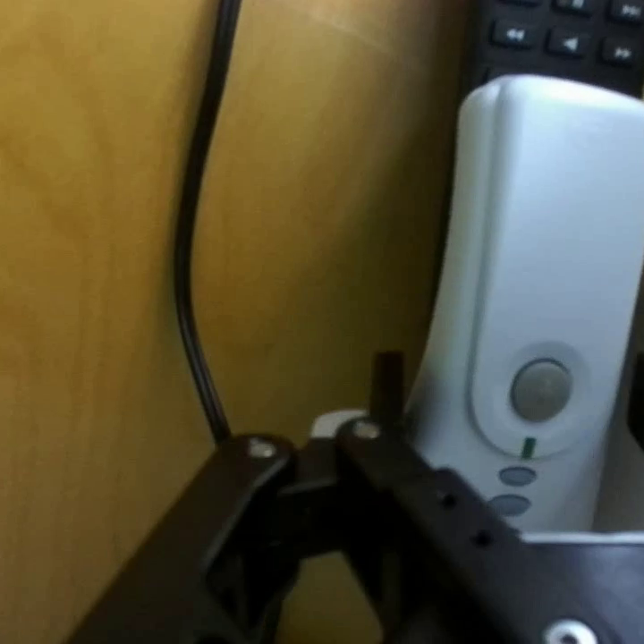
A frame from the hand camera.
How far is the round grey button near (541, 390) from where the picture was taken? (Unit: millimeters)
Somewhere near 153 mm.

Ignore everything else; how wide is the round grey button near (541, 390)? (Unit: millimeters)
roughly 16 mm

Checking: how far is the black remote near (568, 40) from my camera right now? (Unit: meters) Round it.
It's about 0.16 m away.

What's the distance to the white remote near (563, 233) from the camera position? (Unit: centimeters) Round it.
Approximately 15 cm.

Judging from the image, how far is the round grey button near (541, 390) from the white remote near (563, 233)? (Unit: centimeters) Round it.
4 cm or so.

